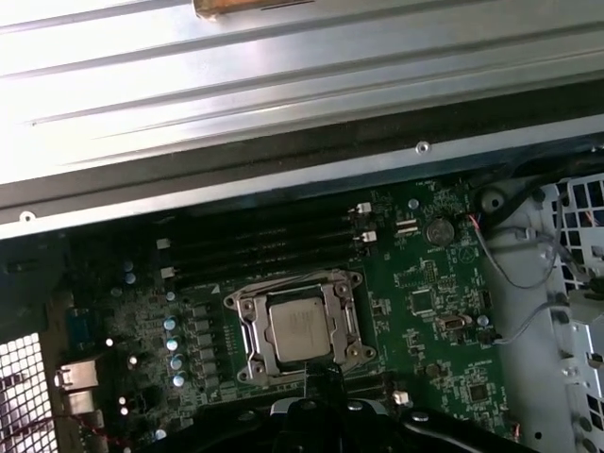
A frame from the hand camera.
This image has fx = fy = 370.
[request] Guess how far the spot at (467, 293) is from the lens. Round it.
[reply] 28 cm
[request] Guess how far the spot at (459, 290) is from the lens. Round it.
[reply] 28 cm
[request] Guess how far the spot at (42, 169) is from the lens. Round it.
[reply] 13 cm
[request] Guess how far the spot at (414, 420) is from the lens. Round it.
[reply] 11 cm
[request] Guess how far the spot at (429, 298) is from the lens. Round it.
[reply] 28 cm
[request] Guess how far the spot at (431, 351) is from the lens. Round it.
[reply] 28 cm
